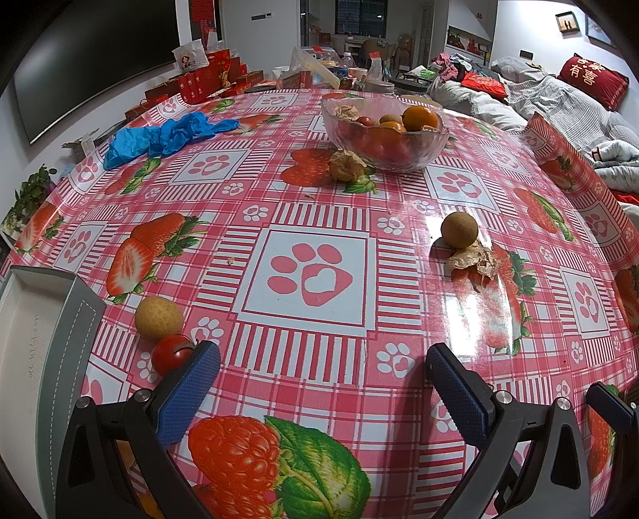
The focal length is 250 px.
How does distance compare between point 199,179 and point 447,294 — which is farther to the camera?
point 199,179

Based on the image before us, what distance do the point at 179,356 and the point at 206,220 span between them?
11.1cm

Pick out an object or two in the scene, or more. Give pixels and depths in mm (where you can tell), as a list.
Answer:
- tabletop [312, 200]: 182 mm
- pale round fruit [159, 317]: 101 mm
- glass bowl [383, 154]
- brown round fruit [459, 230]: 139 mm
- grey box [48, 319]
- cherry tomato [171, 354]: 93 mm

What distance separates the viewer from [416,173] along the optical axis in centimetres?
21.2

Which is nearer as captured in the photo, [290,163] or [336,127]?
[336,127]

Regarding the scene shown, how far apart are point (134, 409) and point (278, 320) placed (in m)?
0.083

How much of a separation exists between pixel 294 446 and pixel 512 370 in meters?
0.123

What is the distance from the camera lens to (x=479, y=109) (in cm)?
106.9

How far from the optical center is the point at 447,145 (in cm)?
25.9

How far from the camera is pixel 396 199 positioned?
184 millimetres

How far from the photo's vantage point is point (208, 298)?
0.131 meters

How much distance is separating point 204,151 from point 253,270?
202 mm

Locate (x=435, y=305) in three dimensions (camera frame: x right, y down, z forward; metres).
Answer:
(0.065, 0.018, 0.129)

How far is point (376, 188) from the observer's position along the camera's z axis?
19.2 centimetres

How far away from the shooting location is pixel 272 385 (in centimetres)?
10.4

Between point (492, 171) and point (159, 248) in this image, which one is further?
point (492, 171)

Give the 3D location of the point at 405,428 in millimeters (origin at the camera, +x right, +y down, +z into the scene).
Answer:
(38, 70, 91)

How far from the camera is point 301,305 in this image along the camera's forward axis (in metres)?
0.129
